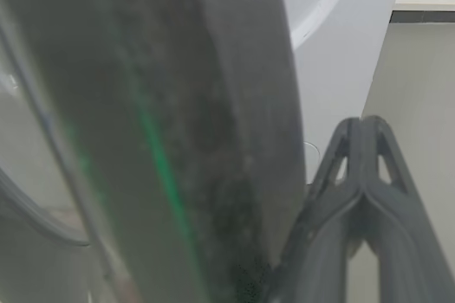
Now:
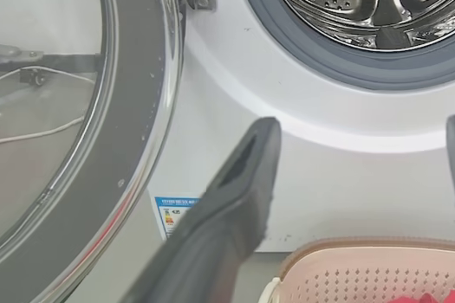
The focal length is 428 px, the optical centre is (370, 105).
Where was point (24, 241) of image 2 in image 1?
out of view
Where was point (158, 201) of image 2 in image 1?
out of view
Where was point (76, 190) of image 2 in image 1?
out of view
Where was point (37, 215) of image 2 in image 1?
out of view
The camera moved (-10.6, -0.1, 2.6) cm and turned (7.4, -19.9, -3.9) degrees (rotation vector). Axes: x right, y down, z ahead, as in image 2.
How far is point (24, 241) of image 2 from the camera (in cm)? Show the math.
In image 1: out of view, so can't triangulate
Depth: about 28.5 cm
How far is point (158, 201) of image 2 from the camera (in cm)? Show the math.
In image 1: out of view, so can't triangulate
Depth: about 57.0 cm
